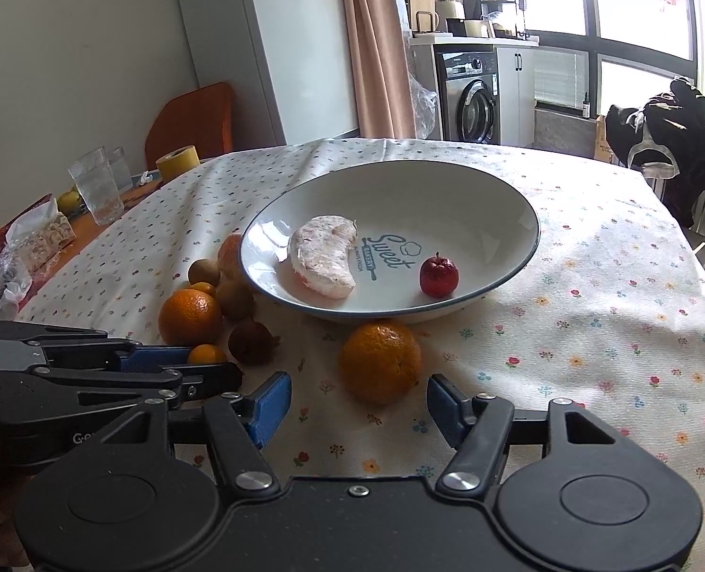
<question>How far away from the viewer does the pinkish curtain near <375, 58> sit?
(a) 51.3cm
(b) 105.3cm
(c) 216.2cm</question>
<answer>(b) 105.3cm</answer>
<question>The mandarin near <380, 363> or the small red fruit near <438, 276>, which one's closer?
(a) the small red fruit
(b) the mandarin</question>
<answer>(b) the mandarin</answer>
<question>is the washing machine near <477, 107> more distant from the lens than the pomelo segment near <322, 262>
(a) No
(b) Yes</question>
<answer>(b) Yes</answer>
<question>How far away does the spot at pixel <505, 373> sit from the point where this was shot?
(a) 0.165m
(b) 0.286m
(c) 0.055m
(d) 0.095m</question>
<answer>(a) 0.165m</answer>
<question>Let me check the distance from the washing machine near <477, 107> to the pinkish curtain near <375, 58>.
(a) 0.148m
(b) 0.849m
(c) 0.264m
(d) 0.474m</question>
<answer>(b) 0.849m</answer>
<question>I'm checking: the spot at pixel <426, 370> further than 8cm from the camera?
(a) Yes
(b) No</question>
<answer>(a) Yes</answer>
